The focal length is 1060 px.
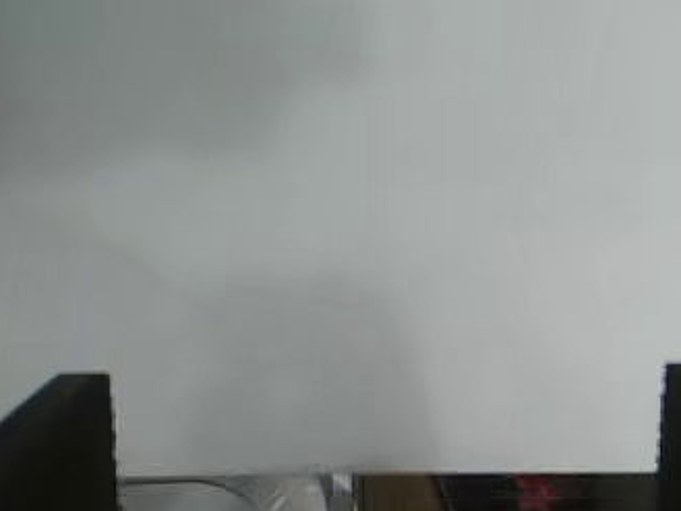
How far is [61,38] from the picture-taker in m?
0.28

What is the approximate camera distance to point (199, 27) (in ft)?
0.90

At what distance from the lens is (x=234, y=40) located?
275mm

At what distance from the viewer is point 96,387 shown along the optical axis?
0.383 feet
